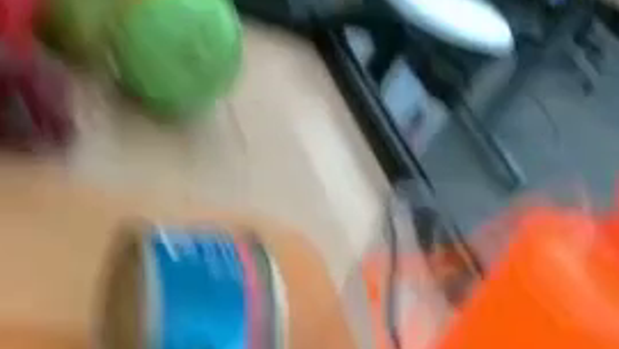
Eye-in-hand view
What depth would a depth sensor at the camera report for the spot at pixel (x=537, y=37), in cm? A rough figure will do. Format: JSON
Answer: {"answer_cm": 299}
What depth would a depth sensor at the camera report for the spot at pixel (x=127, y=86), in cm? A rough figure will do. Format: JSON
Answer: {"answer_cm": 44}
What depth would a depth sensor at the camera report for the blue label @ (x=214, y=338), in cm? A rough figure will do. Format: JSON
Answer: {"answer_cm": 21}
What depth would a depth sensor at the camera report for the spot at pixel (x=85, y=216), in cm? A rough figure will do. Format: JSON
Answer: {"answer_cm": 34}
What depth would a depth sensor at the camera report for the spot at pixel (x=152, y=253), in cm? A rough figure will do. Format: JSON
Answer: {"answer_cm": 22}
